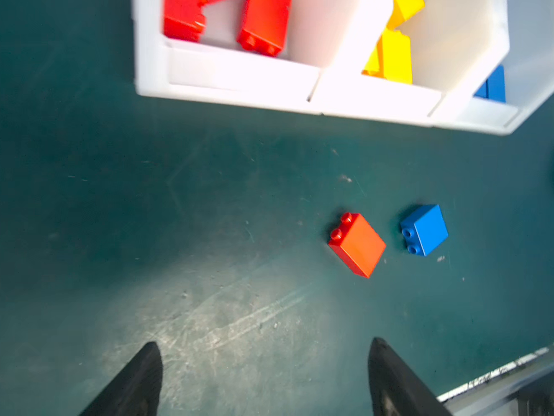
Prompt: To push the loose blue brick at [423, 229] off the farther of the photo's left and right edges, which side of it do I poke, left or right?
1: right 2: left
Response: 1

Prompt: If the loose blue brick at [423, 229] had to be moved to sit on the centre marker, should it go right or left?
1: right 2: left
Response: 2

